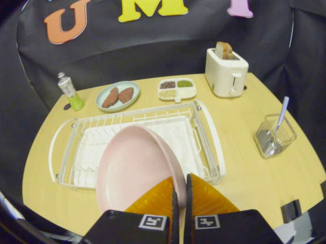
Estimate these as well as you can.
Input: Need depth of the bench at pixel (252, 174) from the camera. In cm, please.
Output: About 30.5 centimeters from the camera.
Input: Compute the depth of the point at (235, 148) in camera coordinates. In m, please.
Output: Approximately 0.379 meters.
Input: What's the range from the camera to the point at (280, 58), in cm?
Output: Close to 63.7 centimeters.
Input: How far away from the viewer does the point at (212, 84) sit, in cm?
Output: Its depth is about 55.4 centimeters.
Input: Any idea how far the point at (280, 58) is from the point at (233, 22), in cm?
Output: The distance is about 45.9 centimeters.
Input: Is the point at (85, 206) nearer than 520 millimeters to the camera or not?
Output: Yes.
